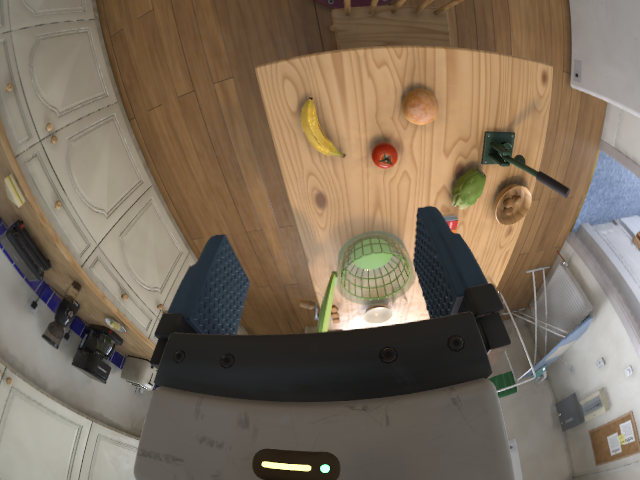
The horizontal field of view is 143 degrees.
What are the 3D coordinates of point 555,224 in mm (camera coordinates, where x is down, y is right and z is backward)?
(-139, 2119, -1621)

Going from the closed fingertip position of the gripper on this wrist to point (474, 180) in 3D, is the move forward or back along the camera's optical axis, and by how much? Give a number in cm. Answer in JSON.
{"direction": "forward", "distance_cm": 45.8}

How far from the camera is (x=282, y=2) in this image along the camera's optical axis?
2.787ft

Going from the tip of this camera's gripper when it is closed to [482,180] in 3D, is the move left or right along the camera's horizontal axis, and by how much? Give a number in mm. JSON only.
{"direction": "right", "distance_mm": 436}

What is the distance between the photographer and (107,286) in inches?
38.26

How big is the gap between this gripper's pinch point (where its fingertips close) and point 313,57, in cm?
53.1

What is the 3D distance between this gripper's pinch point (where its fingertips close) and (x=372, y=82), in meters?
0.534

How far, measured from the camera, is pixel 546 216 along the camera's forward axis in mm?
1576

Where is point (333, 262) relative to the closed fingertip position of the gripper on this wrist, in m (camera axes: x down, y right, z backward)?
(0.072, 0.044, -0.739)

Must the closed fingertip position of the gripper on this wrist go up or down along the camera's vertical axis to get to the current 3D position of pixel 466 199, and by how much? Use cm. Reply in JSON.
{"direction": "up", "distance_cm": 11.6}

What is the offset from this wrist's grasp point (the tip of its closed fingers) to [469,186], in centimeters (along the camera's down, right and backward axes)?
(-14.9, 40.0, -46.9)

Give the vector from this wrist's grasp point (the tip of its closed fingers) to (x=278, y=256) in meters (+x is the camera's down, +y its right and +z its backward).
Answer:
(0.119, -0.314, -1.781)

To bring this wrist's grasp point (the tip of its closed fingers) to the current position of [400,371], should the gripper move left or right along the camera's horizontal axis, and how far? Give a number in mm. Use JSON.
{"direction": "right", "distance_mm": 17}

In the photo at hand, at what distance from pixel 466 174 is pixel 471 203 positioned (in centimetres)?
8.3

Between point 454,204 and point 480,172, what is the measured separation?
12.4 centimetres

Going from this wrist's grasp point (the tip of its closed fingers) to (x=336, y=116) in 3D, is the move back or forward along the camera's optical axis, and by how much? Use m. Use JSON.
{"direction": "forward", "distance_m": 0.430}

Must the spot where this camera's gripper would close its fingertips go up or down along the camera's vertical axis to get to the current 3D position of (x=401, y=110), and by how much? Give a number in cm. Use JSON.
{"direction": "up", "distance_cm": 31.6}

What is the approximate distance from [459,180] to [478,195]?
6.9 cm

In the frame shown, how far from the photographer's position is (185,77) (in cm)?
107.5

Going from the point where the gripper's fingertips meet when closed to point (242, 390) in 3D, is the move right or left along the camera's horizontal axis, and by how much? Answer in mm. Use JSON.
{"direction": "left", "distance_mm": 21}
